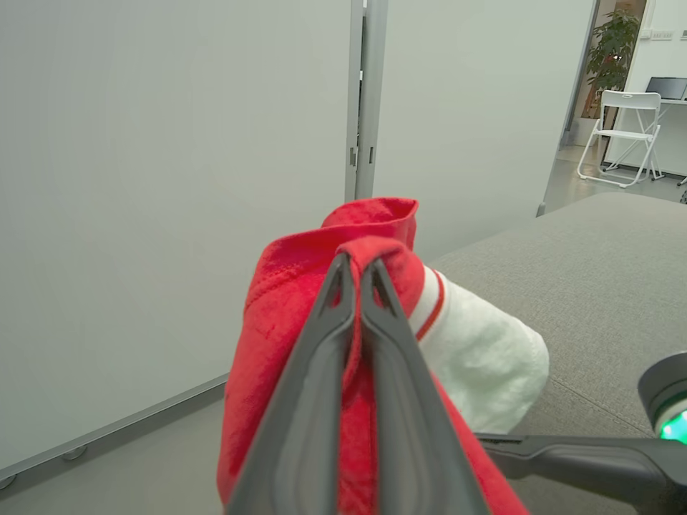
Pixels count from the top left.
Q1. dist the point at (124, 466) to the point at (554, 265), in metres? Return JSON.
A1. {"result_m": 0.785}

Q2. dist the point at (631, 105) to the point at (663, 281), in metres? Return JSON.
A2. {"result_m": 3.181}

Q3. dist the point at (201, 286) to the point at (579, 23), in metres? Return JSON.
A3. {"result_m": 1.403}

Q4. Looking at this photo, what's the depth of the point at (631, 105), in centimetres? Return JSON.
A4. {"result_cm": 271.6}

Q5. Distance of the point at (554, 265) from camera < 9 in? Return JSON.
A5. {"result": false}

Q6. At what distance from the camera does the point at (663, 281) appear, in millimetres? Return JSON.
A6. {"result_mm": 505}

